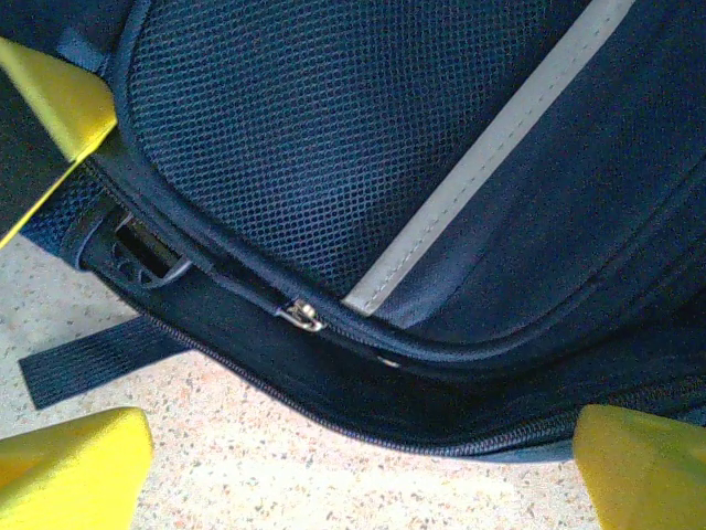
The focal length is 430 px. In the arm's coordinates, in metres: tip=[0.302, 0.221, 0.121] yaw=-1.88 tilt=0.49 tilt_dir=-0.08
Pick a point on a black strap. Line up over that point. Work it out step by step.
Black strap: pixel (94, 358)
Going straight down, the gripper lands at: (381, 368)
Error right in the image ≈ -0.151 m
Error up in the image ≈ -0.007 m (measured in the arm's xy plane; from this camera angle, the point appears above the landing spot)
Image right, in the arm's axes = (cos(yaw), sin(yaw)) = (cos(-1.88), sin(-1.88)) = (-0.304, -0.953)
Image up, in the arm's axes = (-sin(yaw), cos(yaw)) = (0.953, -0.304)
Move = error right × image right + error up × image up = -0.151 × (-0.304, -0.953) + (-0.007) × (0.953, -0.304) = (0.039, 0.146) m
Target = tip + move = (0.302, 0.221) + (0.039, 0.146) = (0.341, 0.367) m
Length of the move = √(0.039² + 0.146²) = 0.151 m
Lined up before the move (within 0.02 m)? 0.151 ≥ 0.02, so no
